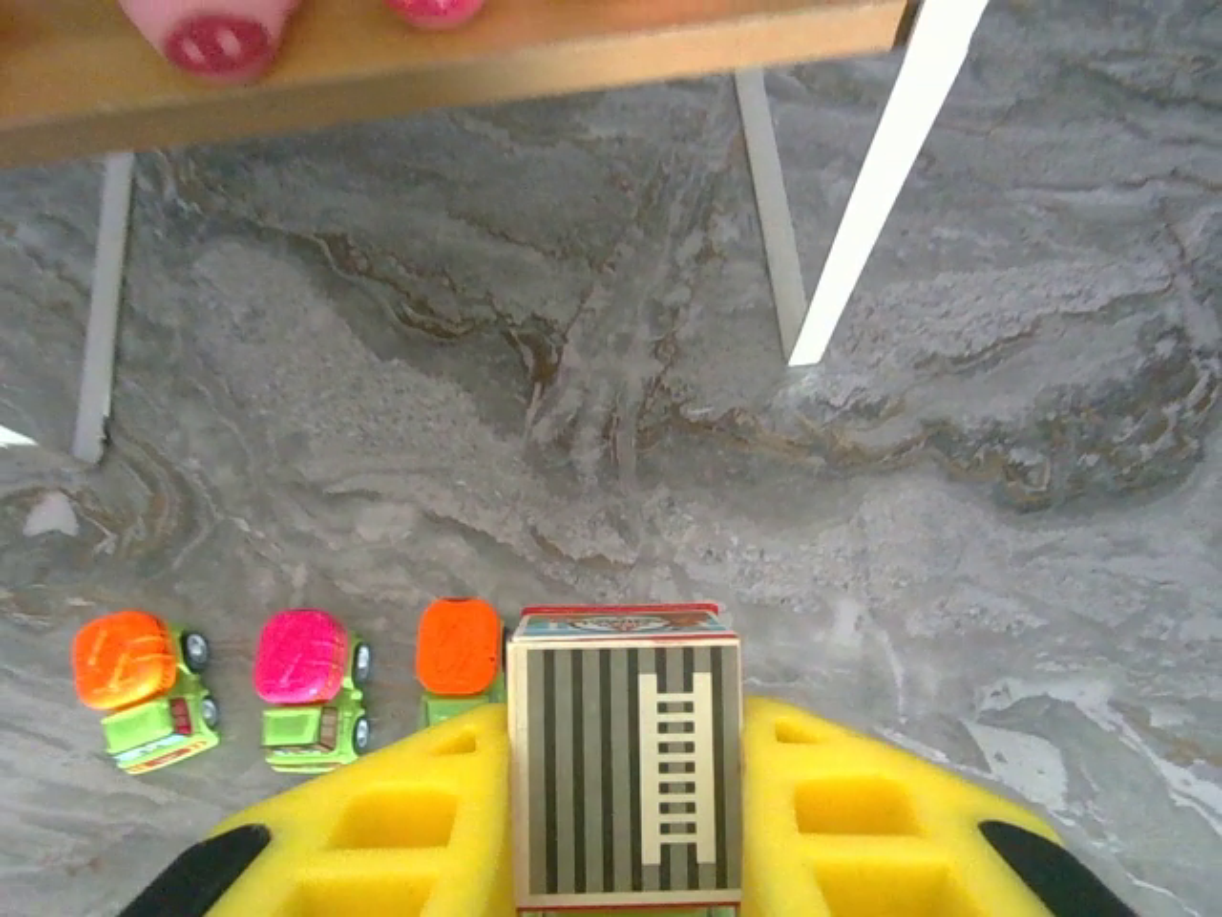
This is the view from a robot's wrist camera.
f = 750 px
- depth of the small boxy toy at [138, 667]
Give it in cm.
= 23
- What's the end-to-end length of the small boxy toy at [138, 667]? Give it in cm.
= 5
